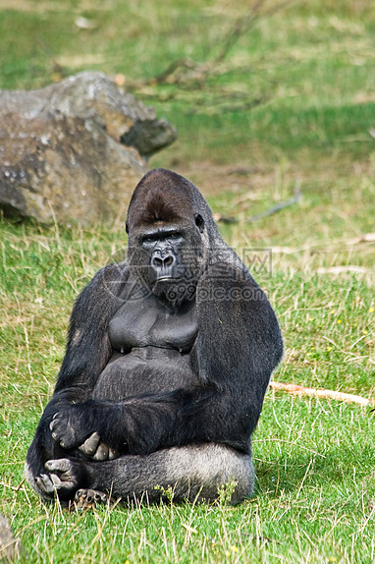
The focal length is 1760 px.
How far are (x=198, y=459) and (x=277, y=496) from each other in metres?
0.72

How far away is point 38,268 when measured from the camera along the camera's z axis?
532 inches

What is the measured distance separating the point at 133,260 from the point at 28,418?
9.04 feet

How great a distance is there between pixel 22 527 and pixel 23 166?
872 cm

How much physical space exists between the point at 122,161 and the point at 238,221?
327 centimetres

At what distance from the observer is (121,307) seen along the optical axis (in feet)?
27.3

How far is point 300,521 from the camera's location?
7.22 meters

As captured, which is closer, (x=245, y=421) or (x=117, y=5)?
(x=245, y=421)

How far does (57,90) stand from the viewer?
682 inches

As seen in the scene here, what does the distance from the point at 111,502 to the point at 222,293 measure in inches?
40.9

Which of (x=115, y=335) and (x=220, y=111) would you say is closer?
(x=115, y=335)

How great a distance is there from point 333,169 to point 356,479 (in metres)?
15.0

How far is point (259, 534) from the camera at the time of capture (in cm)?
675

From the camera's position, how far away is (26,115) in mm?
16134

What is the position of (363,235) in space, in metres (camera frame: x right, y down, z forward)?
(1.77, -0.47, 17.75)

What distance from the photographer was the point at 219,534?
257 inches

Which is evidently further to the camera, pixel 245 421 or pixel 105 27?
pixel 105 27

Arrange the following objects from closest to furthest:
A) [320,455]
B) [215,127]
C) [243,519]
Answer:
1. [243,519]
2. [320,455]
3. [215,127]

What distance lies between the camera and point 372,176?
72.6 ft

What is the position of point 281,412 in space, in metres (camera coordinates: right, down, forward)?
(0.57, 0.79, 10.70)

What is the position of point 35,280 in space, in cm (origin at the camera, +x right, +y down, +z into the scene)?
(-114, -1, 1327)

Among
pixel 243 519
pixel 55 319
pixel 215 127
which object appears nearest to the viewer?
pixel 243 519

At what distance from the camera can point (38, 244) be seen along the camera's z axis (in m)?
14.3
